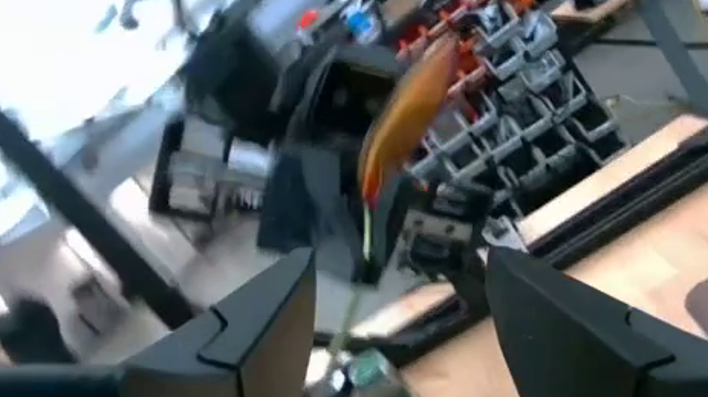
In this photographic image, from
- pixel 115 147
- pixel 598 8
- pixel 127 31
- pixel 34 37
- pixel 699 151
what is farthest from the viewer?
pixel 115 147

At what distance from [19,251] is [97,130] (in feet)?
4.081

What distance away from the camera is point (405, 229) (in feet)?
0.924

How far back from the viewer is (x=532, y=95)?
2.141 meters

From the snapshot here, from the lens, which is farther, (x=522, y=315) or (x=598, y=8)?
(x=598, y=8)

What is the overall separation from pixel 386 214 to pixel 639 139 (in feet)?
8.804

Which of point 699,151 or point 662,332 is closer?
point 662,332

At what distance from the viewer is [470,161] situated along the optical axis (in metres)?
2.253

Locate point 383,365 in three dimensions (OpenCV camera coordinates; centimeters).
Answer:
(3.2, 18.4, 54.8)

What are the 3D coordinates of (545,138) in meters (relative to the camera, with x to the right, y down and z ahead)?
(0.846, -0.269, 2.179)

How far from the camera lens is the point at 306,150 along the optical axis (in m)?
0.241

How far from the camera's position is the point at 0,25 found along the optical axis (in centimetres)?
334.2

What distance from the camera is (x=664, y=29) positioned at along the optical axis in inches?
88.90

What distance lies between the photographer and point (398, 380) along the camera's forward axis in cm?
55.0

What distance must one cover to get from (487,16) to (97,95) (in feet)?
12.196

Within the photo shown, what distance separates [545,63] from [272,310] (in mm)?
2256

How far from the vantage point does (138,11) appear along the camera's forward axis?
4043mm

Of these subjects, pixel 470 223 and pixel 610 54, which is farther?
pixel 610 54

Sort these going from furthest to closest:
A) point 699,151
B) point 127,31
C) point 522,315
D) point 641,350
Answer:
point 127,31 → point 699,151 → point 522,315 → point 641,350

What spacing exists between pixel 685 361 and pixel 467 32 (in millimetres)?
2220

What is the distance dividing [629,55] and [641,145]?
3.298m

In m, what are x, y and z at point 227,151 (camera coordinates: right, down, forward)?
(-0.066, -0.024, 0.254)

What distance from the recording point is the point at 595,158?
2.157 meters
